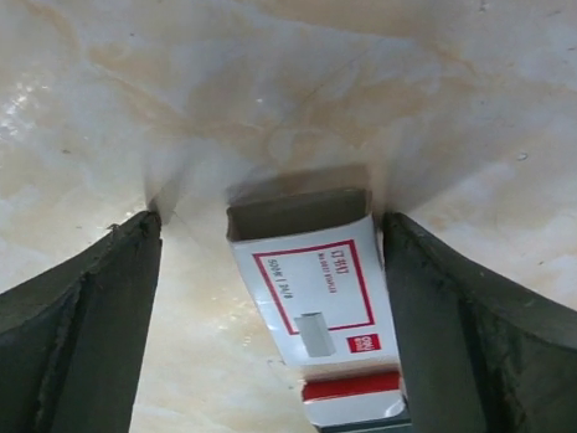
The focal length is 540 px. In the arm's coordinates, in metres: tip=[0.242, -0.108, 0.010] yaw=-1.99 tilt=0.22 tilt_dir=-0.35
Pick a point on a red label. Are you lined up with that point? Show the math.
Red label: pixel (312, 283)
Going straight down, the gripper lands at: (269, 227)
Gap right in the image ~ 0.013 m
Gap up in the image ~ -0.012 m
Image right, in the arm's axes = (cos(yaw), sin(yaw)) = (cos(-1.99), sin(-1.99)) = (-0.407, -0.913)
Image up, in the arm's axes = (-sin(yaw), cos(yaw)) = (0.913, -0.407)
Move = gap right * image right + gap up * image up = 0.013 * (-0.407, -0.913) + (-0.012) * (0.913, -0.407) = (-0.016, -0.007) m
New position = tip + move = (0.242, -0.108) + (-0.016, -0.007) = (0.226, -0.115) m
Distance to move = sqrt((-0.016)**2 + (-0.007)**2) = 0.017 m
Lined up (within 0.02 m)? 0.017 < 0.02, so yes
